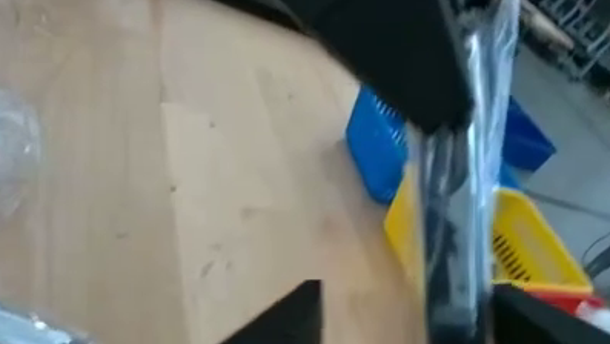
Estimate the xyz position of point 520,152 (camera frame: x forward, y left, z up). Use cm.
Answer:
(295.9, -132.5, 11.9)

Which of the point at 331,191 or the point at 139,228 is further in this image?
the point at 331,191

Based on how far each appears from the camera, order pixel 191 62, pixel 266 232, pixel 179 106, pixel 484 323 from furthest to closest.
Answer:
pixel 191 62
pixel 179 106
pixel 266 232
pixel 484 323

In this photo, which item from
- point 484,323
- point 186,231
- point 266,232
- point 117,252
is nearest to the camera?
point 484,323

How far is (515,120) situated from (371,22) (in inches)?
130.89

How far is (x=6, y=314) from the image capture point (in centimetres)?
21.4

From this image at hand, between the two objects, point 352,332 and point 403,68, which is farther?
point 352,332

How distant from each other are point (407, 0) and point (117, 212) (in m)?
0.23

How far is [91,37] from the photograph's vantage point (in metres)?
0.40

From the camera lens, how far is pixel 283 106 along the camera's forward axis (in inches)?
18.23

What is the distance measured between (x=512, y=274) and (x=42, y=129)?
14.81 inches

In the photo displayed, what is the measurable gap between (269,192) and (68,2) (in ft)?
0.74

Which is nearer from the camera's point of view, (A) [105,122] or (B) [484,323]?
(B) [484,323]

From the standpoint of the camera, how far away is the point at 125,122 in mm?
348

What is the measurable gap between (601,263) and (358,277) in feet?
8.75

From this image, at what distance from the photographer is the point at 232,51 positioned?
494 mm

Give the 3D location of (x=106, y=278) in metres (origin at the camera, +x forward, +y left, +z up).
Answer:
(0.254, 0.098, -0.054)

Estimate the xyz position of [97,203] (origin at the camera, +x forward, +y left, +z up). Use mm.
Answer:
(286, 114, -18)

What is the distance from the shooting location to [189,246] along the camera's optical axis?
0.29 metres

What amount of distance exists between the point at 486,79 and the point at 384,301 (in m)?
0.26

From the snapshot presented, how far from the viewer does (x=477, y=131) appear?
0.10 metres

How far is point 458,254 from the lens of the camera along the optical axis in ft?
0.30

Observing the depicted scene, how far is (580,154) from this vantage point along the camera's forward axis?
3.88 meters
